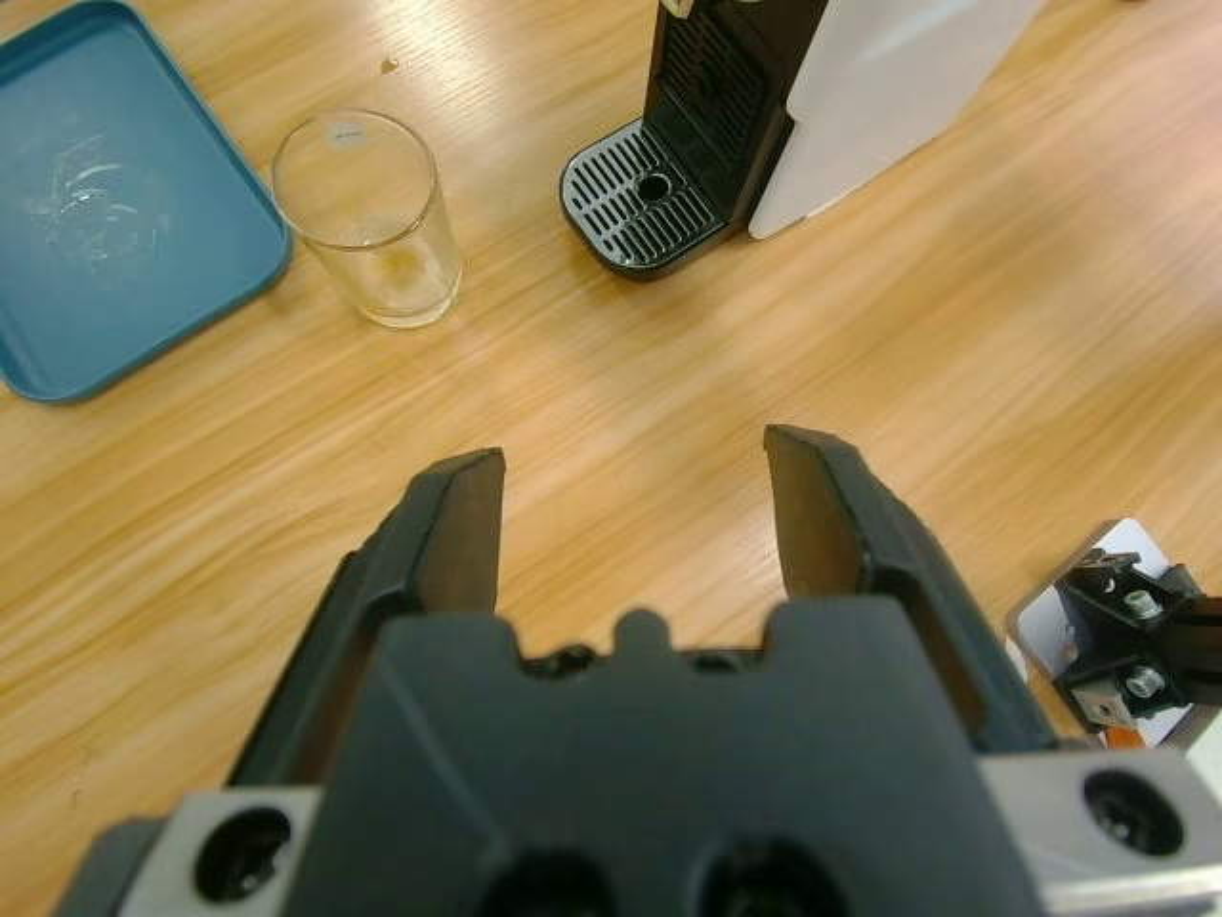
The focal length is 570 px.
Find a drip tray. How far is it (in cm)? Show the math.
Pixel: (631, 199)
Endpoints: (589, 147), (681, 265)
Apparent span = sqrt((681 - 589)**2 + (265 - 147)**2) = 150 px
Real span ~ 8.8 cm
Distance = focal length * real span / apparent span = 570 * 8.8 / 150 = 33.4 cm
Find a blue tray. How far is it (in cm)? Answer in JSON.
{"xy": [142, 230], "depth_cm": 31.9}
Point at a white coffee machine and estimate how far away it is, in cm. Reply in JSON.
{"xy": [783, 104], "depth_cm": 24.6}
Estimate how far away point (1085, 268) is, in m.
0.379
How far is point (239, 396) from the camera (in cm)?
31.0
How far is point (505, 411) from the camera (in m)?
0.324
